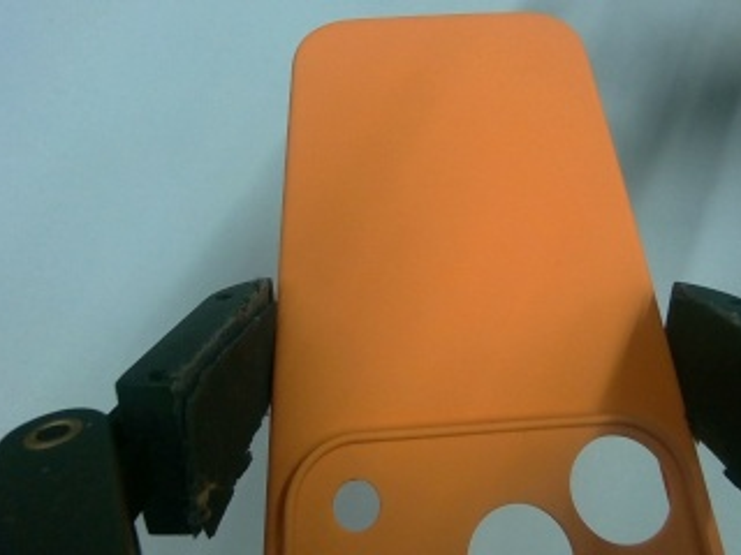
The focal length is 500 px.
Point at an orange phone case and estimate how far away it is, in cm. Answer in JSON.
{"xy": [471, 350], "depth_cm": 8.5}
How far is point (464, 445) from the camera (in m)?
0.079
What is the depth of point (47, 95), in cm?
23.8
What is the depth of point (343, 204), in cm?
9.7
